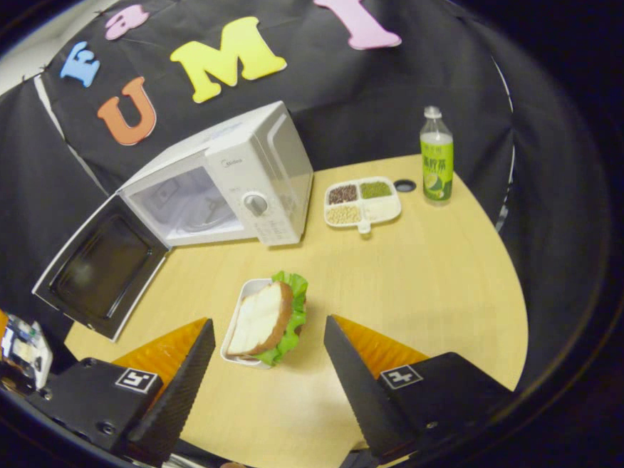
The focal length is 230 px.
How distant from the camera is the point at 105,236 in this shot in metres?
0.396

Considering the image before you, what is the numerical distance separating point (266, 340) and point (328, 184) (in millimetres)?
508

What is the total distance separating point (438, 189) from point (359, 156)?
38.3 cm

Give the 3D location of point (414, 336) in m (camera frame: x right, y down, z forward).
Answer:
(0.154, 0.158, 0.267)

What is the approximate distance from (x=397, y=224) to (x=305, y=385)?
36.2 centimetres

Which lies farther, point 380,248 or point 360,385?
point 380,248

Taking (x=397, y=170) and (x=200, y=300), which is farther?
(x=397, y=170)

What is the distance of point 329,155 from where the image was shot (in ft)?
2.384

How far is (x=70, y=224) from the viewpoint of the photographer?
62.7 centimetres

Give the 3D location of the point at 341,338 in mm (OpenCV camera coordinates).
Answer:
(21, 69, 121)

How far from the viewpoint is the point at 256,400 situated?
0.239 meters

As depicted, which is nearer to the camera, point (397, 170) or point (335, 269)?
point (335, 269)

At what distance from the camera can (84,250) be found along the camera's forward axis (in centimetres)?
33.4

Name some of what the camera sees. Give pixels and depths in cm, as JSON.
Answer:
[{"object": "wooden table", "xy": [428, 284], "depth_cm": 32.3}]

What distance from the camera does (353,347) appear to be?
10.7 cm

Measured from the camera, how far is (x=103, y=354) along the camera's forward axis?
327 mm

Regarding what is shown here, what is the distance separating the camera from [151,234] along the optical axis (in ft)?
1.739

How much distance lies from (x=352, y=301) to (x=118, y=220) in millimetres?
593
